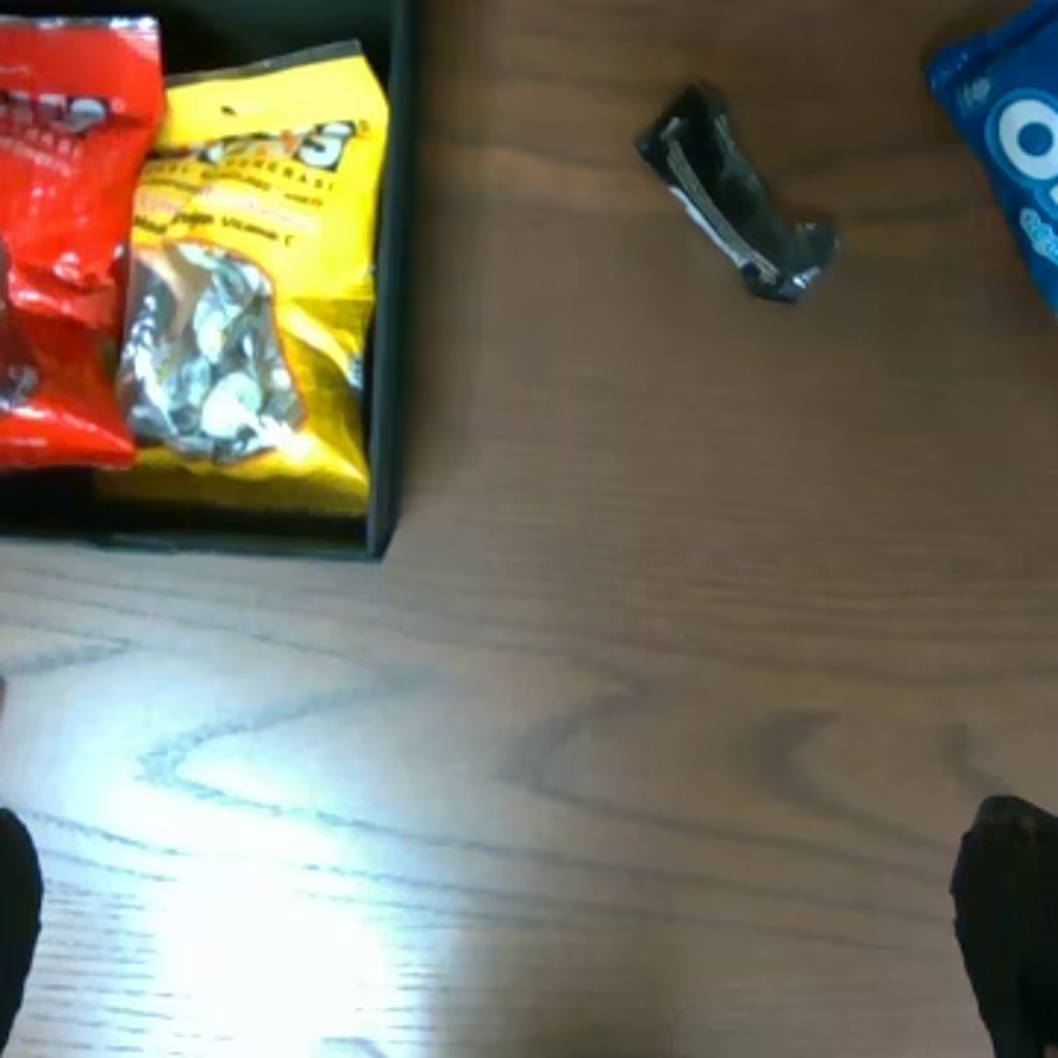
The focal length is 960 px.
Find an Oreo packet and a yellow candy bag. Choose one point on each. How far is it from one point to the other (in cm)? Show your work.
Oreo packet: pixel (1021, 83), depth ≈ 32.8 cm
Yellow candy bag: pixel (257, 186), depth ≈ 29.1 cm
Gap across the image ≈ 26.0 cm
Depth gap = 32.8 − 29.1 = 3.7 cm
Total distance = √(gap across the image² + depth gap²) = √(26.0² + 3.7²) = 26.3 cm
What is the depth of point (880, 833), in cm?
38.2
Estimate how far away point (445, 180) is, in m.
0.354
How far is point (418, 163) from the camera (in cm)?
35.3
